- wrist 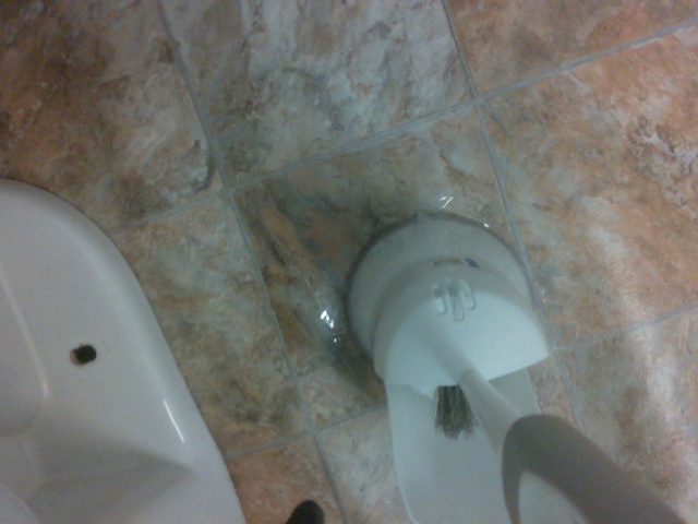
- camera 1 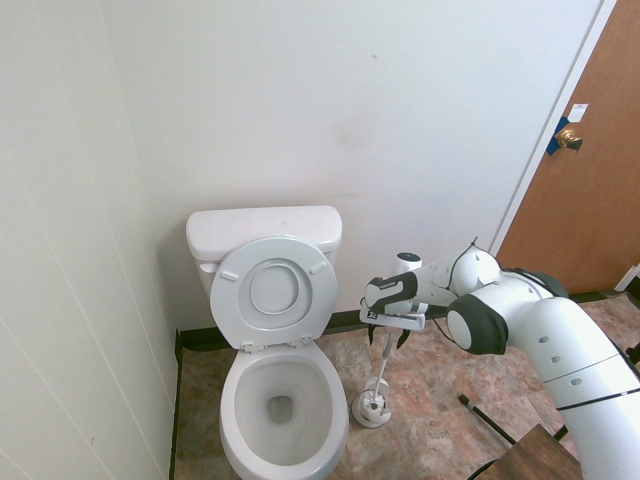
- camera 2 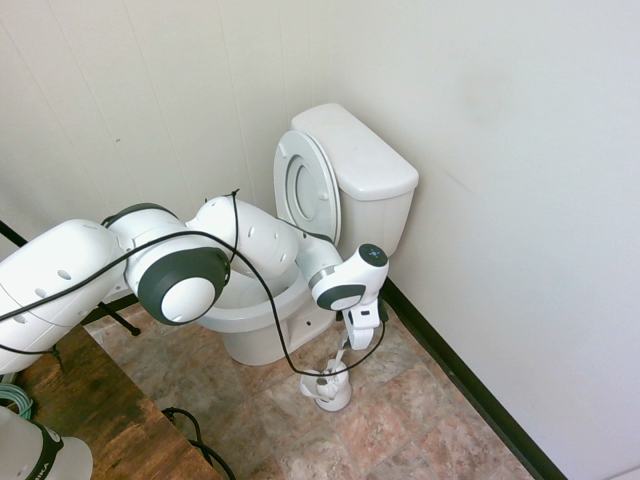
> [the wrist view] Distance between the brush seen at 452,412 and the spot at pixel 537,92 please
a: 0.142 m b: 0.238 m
b: 0.238 m
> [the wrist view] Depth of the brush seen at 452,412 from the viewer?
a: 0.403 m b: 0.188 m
a: 0.403 m
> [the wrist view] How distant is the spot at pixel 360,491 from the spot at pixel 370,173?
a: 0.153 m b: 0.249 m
b: 0.249 m
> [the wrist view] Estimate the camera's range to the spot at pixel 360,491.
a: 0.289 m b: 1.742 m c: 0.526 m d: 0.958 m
c: 0.526 m
